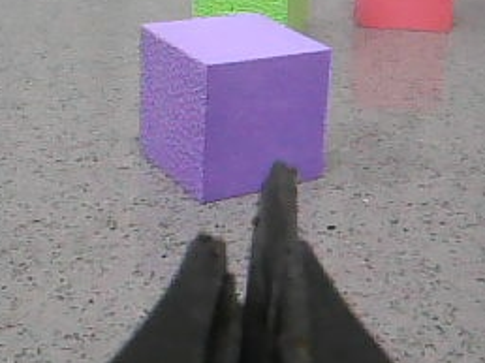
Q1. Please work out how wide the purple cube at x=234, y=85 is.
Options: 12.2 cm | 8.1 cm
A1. 8.1 cm

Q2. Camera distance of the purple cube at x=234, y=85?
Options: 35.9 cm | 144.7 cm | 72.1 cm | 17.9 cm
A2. 35.9 cm

